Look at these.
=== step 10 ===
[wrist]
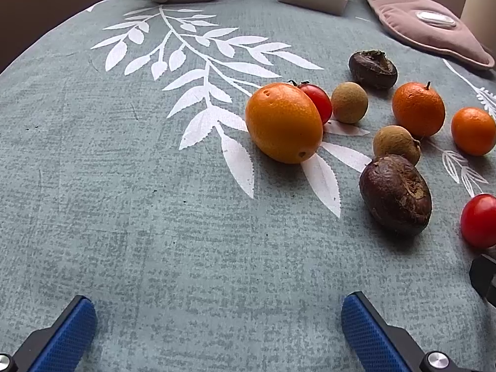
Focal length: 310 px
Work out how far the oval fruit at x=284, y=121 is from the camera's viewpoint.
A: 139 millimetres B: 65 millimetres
A
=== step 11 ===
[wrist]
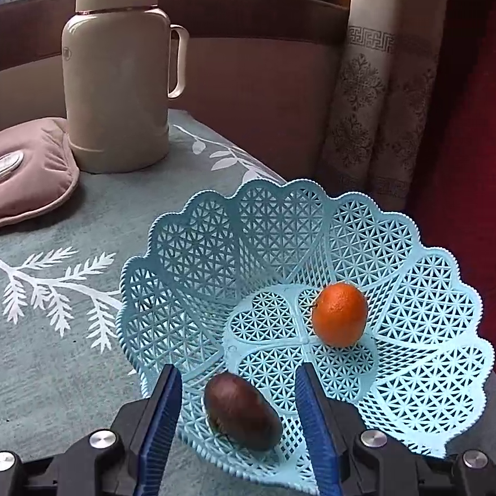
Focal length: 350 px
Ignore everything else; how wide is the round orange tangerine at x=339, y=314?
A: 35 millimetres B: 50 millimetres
A
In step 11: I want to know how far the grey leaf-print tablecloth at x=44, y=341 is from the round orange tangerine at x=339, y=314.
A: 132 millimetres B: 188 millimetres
B
